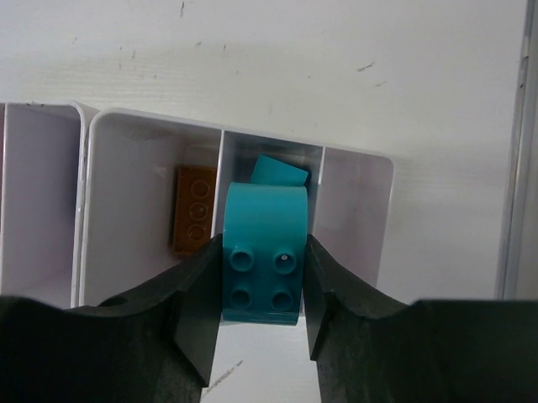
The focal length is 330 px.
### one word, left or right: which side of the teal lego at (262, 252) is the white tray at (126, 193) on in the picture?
left

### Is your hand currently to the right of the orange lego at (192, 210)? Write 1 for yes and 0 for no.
1

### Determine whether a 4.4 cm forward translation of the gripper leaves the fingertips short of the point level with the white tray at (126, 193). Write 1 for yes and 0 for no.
0

